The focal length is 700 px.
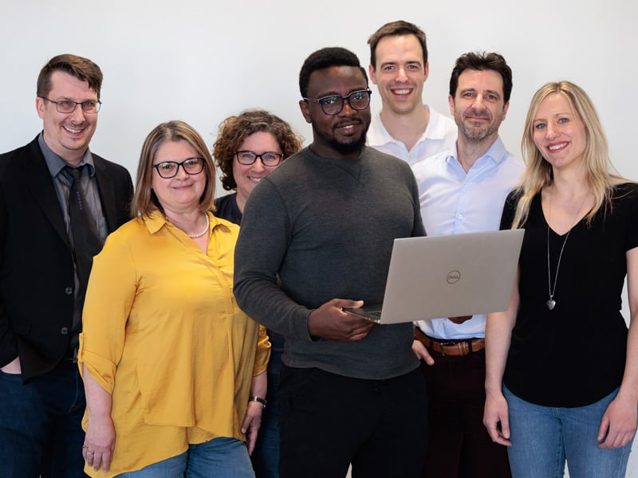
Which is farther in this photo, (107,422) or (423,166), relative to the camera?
(423,166)

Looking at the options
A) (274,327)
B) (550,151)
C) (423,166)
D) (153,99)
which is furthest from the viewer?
(153,99)

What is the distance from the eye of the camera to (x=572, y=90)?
2297 millimetres

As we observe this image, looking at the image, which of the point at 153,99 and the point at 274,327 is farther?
the point at 153,99

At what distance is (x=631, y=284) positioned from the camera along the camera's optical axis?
215 centimetres

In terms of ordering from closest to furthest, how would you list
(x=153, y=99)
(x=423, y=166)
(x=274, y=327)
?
1. (x=274, y=327)
2. (x=423, y=166)
3. (x=153, y=99)

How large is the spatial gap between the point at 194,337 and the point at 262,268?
0.39 m

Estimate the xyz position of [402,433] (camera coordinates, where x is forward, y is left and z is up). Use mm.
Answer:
(2014, -241, -564)

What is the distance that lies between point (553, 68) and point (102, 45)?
2.28 m

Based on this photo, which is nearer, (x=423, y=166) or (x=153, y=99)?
(x=423, y=166)

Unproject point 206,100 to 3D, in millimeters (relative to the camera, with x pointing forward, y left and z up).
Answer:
(3484, 560, 692)

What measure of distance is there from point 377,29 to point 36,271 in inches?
81.7

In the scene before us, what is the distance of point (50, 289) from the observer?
2.45 m

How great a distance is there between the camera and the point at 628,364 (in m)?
2.12

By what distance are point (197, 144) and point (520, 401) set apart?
4.42 ft

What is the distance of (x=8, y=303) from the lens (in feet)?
8.02

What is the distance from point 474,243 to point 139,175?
3.69ft

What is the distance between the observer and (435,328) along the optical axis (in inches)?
103

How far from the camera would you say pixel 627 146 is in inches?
143

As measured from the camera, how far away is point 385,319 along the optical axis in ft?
5.79

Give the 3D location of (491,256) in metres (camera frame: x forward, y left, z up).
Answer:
(1.91, -0.47, -0.05)

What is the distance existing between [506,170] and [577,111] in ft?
1.42

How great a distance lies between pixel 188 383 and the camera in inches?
85.4
